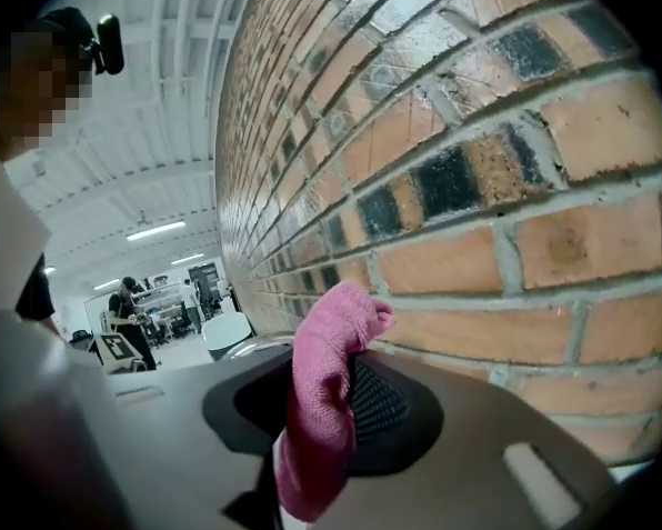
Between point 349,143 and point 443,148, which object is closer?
point 443,148

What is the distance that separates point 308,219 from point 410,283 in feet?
0.60

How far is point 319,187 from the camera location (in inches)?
8.59

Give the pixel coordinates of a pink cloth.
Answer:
[324, 406]

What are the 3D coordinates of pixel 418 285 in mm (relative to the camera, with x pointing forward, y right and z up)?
(145, 80, -18)

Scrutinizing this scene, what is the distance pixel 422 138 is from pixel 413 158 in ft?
0.06

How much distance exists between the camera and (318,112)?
0.17 meters

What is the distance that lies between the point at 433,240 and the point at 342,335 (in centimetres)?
10.3

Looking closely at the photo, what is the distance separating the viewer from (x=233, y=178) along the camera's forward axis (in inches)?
27.16

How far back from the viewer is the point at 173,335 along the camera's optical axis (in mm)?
3711

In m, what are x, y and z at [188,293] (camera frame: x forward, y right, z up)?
(3.626, -3.798, -0.776)

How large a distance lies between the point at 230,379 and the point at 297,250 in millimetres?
279

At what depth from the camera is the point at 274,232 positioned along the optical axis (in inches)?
15.64

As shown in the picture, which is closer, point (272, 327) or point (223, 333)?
point (272, 327)

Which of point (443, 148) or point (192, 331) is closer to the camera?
point (443, 148)

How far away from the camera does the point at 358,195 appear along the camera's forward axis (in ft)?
0.56

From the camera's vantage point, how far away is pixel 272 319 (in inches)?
28.91

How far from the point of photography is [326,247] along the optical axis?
0.799 feet
